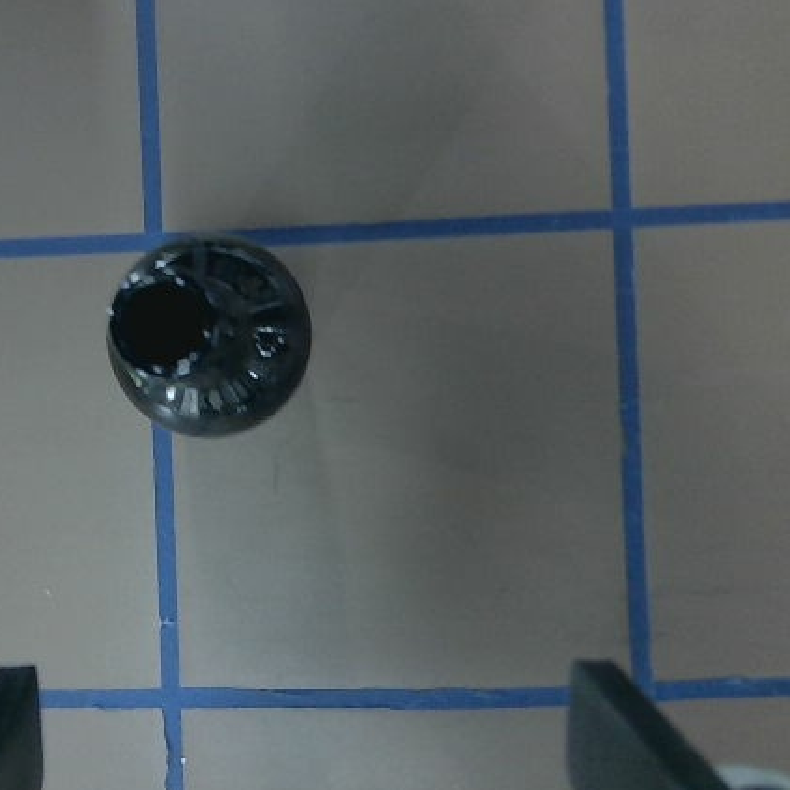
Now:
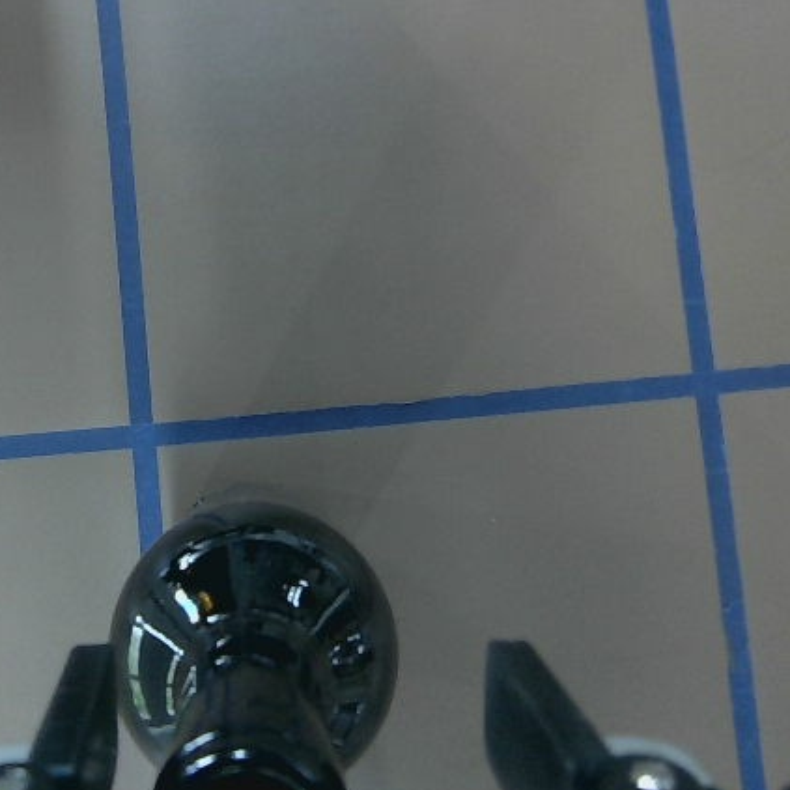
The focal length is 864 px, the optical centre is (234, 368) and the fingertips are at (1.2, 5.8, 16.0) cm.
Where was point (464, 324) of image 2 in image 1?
[423, 161]
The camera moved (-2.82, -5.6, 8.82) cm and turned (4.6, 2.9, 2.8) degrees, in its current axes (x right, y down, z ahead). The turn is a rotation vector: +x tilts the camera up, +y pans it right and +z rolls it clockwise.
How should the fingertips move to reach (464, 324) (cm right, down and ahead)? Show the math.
Same point in image 1: (423, 161)
Lens distortion: small
Without the rotation = (423, 161) rotated by (-4.6, -2.9, -2.8) degrees = (367, 227)
Parallax in x = 367 - 464 = -97 px
Pixels from centre = 367 - 234 = 133 px
Depth = (focal length * move right - pixels from centre * move ahead) / parallax = (864 * (-2.82) - 133 * 8.82) / (-97) = (-2436.48 - 1173.06) / (-97) = -3609.54 / (-97) = 37.2 cm
Right of the camera = (x - centre x) * depth / focal length = (464 - 234) * 37.2 / 864 = 9.9 cm
Down from the camera = (y - centre y) * depth / focal length = (324 - 368) * 37.2 / 864 = -1.9 cm
Offset = (right, down, depth) - fingertips = (9.9, -1.9, 37.2) - (1.2, 5.8, 16.0) = (8.7, -7.7, 21.2) cm
Between the fingers? no
